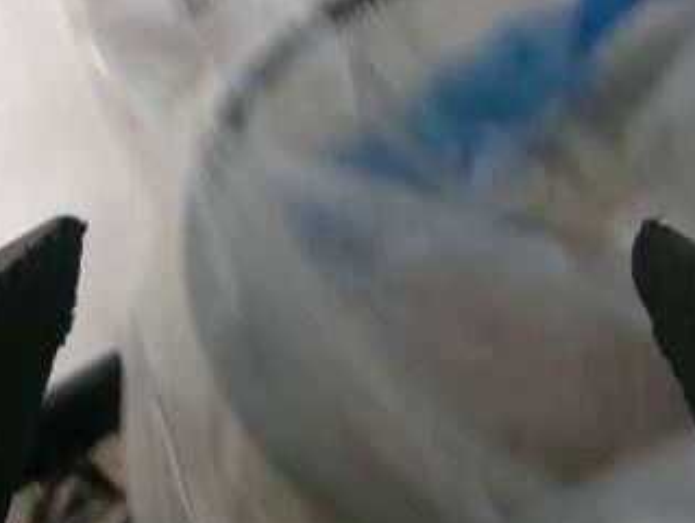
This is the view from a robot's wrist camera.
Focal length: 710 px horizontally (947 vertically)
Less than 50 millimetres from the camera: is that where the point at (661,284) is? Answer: nope
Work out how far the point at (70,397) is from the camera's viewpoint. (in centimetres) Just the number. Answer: 48.6
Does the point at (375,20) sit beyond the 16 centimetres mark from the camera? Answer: yep
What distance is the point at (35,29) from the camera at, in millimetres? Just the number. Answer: 388
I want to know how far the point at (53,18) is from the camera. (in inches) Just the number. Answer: 15.3
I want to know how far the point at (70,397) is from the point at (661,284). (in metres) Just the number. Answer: 0.448
